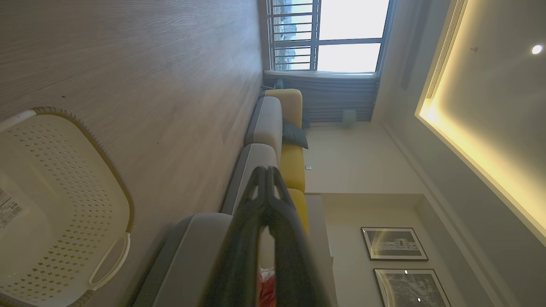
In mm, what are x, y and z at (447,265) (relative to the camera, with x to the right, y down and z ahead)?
(1924, 1291, 2163)

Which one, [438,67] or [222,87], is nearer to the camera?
[222,87]

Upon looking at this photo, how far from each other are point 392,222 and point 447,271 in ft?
2.287

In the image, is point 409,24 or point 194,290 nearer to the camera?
point 194,290

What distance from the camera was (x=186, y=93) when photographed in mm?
1004

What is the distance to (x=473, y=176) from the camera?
2216mm

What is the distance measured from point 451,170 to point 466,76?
4.141 feet

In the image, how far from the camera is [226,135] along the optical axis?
1.594 metres

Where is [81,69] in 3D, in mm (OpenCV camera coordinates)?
(-459, -188, 490)

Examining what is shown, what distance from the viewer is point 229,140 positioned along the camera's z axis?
5.515 ft

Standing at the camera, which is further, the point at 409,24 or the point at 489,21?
the point at 409,24

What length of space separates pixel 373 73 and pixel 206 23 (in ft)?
11.195

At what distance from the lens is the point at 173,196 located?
0.879 m

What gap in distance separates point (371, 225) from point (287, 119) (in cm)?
183.9

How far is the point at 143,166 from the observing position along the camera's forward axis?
0.705m

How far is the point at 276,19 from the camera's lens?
3.501m

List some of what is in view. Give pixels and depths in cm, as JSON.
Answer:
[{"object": "basket", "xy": [55, 205], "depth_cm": 41.2}, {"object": "seat", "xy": [187, 256], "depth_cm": 66.7}]

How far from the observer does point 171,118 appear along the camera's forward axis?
2.850 feet
